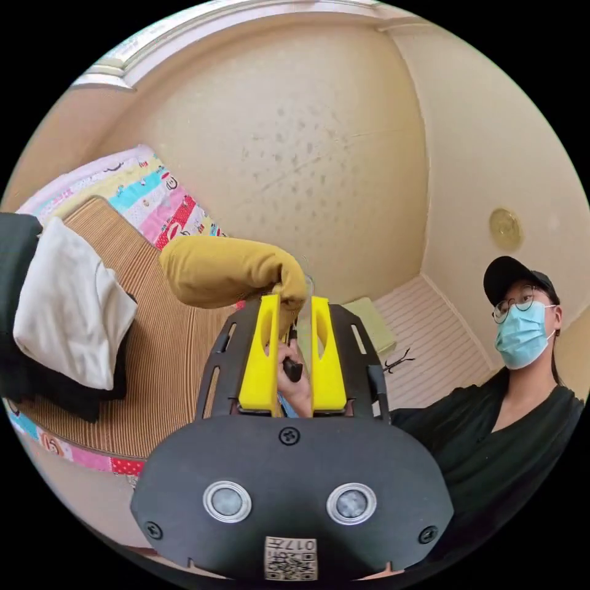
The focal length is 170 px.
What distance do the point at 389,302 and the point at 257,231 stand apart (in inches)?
98.22

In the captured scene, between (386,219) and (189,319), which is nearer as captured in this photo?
(189,319)

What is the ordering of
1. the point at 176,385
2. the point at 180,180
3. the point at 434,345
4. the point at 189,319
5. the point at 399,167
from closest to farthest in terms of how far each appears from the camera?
the point at 176,385 → the point at 189,319 → the point at 180,180 → the point at 399,167 → the point at 434,345

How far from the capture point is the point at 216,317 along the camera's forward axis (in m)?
0.88

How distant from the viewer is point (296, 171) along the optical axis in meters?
1.26

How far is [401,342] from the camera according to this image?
96.32 inches

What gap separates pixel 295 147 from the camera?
1103mm

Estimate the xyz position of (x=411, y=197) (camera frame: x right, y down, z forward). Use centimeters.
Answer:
(148.5, -134.7, 172.4)

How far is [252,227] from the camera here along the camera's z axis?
152.5 cm

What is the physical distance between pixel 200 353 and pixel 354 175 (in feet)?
6.33

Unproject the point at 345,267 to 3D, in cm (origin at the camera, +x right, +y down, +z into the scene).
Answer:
(63.2, -44.5, 222.9)

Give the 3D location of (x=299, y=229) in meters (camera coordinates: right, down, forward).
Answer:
(0.021, -0.732, 1.687)

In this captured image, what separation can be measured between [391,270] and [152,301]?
2.93 m

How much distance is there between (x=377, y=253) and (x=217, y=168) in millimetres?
2131

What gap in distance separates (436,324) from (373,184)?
234.0 cm

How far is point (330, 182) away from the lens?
141.2 cm

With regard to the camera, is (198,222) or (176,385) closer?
(176,385)

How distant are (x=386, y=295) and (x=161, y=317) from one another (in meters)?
3.21

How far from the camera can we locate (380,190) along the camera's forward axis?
62.42 inches

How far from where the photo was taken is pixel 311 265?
205.4cm

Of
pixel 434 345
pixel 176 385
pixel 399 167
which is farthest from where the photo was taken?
pixel 434 345

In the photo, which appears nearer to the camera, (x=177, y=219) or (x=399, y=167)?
(x=177, y=219)

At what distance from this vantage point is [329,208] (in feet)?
5.28
